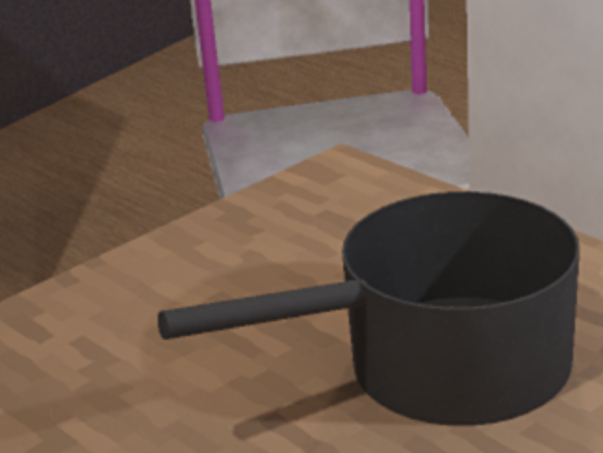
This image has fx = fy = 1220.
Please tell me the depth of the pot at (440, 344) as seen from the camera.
The pot at (440, 344) sits about 95.2 cm away.
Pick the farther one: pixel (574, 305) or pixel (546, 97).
Pixel (546, 97) lies farther out.
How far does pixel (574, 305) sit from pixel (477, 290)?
I get 15.8 cm.
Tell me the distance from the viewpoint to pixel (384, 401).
I'd estimate 101.6 cm.
